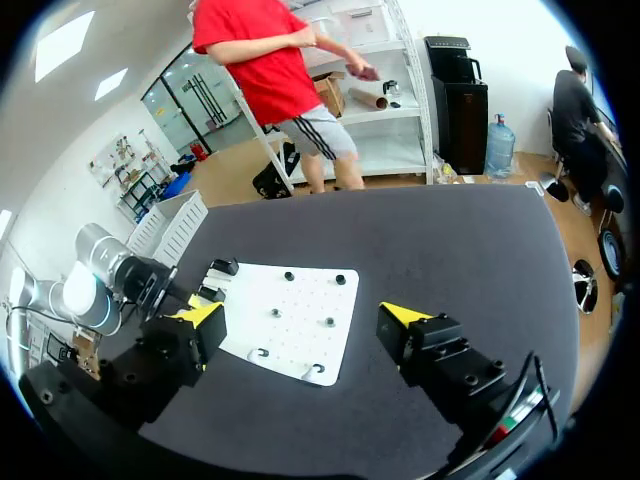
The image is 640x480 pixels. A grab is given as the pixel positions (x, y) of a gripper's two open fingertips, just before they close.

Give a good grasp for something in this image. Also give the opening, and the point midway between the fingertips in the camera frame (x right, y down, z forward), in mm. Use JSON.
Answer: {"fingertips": [[220, 282], [234, 255]], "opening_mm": 61, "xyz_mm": [-150, 68, 375]}

